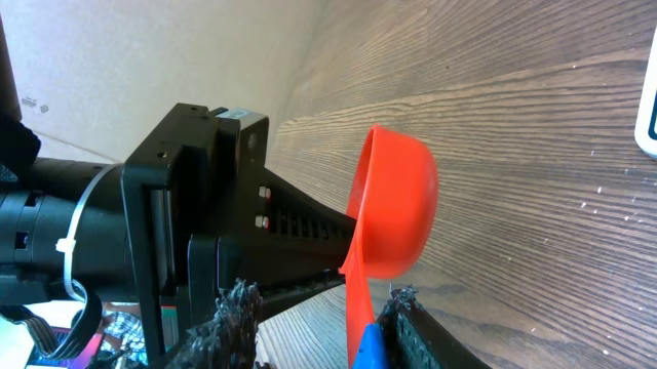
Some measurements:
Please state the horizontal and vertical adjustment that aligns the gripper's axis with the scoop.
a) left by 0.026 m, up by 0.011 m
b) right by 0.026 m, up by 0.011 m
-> b) right by 0.026 m, up by 0.011 m
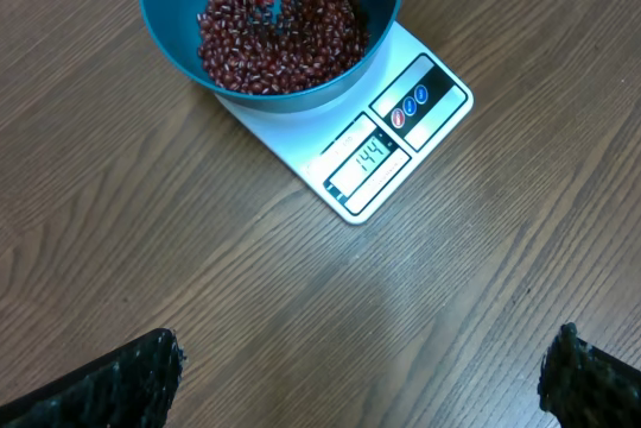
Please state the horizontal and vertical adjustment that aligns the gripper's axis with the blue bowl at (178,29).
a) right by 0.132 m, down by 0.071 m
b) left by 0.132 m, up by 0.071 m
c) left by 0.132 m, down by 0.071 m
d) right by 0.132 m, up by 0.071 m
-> b) left by 0.132 m, up by 0.071 m
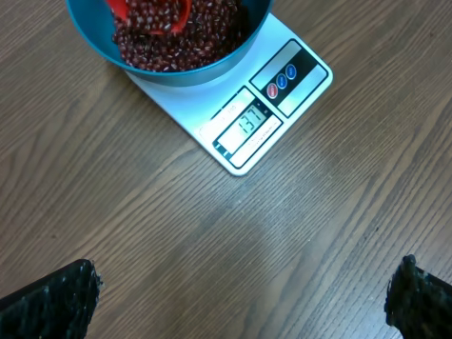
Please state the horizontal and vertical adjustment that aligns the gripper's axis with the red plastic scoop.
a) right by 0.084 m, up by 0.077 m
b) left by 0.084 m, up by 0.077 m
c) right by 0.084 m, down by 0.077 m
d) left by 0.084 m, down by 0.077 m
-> b) left by 0.084 m, up by 0.077 m
